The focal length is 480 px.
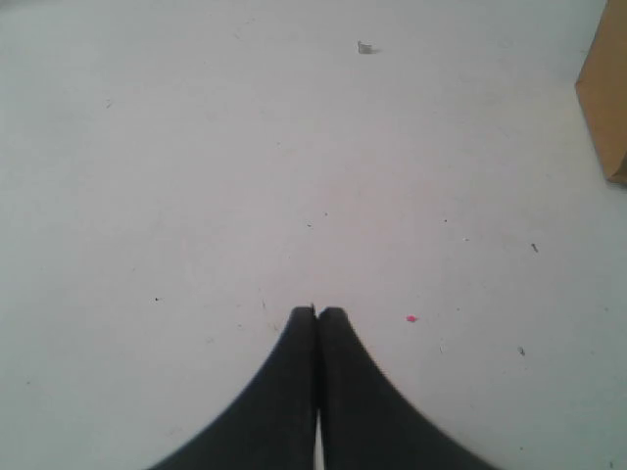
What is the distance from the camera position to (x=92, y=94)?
40.9 cm

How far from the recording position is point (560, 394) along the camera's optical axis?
0.672 feet

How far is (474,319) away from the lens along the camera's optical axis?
23.4 centimetres

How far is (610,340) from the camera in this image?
8.71 inches

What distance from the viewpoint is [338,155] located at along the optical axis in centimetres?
33.1

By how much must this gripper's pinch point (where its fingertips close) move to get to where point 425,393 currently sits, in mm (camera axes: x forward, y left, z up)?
(90, -47, -46)

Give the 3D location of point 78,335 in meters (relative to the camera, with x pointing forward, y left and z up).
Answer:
(0.243, 0.116, -0.061)

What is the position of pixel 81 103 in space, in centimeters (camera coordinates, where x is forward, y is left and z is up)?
(40.2, 19.0, 9.1)

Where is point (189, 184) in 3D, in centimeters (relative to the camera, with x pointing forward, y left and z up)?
(32.1, 8.1, 1.9)

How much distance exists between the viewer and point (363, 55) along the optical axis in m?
0.418

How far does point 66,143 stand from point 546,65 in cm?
37.5

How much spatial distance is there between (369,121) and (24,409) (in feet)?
0.880

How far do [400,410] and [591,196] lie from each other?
0.264 metres

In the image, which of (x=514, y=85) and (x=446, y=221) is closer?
(x=446, y=221)

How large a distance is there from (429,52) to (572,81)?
0.113m

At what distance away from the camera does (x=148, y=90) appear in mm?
406

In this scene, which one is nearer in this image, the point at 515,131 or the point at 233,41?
the point at 515,131

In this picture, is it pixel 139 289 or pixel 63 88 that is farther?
pixel 63 88

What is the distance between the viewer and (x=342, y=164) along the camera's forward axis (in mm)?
324

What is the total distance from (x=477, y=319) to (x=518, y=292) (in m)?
0.028

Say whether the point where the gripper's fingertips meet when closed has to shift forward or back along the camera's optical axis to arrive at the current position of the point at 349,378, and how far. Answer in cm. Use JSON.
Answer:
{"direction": "back", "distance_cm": 3.6}

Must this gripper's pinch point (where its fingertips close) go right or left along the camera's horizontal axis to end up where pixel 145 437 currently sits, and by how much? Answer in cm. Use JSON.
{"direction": "left", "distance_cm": 7.1}

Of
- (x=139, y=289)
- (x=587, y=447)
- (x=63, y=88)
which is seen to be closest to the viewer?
(x=587, y=447)

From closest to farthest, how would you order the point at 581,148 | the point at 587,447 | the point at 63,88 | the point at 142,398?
the point at 587,447
the point at 142,398
the point at 581,148
the point at 63,88

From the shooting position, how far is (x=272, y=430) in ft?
0.223

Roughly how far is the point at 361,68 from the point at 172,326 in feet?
0.870

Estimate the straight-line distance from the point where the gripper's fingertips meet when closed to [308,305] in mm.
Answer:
127
